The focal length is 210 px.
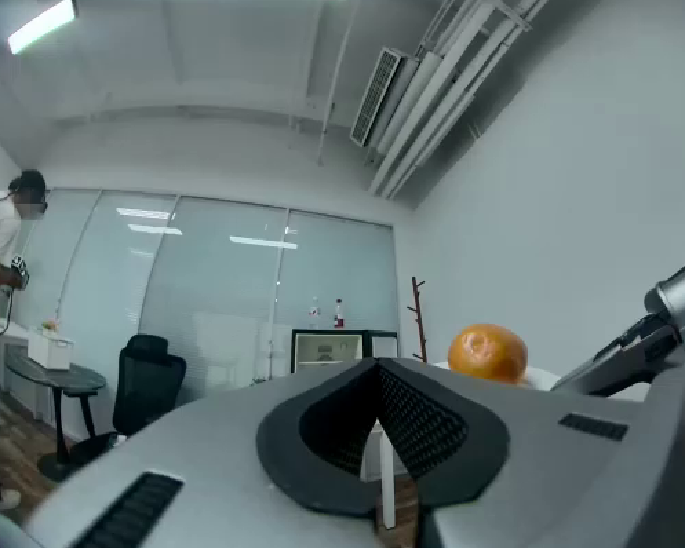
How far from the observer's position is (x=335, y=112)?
1846mm

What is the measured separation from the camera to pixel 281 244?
1.80 m

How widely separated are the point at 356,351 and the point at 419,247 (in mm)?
1305

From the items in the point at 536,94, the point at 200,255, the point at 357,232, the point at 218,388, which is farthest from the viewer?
the point at 357,232

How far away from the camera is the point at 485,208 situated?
1.18 metres

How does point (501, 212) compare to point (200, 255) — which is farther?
point (200, 255)

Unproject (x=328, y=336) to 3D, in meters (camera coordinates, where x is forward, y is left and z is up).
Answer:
(1.179, 0.083, -0.359)

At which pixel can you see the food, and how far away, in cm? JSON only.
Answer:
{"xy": [489, 353], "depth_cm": 14.1}

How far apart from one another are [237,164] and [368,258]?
5.487ft

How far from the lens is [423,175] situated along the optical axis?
2042mm

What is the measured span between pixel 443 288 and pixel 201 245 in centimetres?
208.5

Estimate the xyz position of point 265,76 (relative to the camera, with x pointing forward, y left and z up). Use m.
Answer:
(1.560, 0.870, 1.970)

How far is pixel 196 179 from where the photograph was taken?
5.855 ft

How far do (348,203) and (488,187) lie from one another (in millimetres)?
1333

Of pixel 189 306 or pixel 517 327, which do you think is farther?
pixel 189 306

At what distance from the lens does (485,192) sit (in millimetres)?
1179

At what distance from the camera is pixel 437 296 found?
1.69 meters

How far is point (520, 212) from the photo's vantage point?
91.2 cm
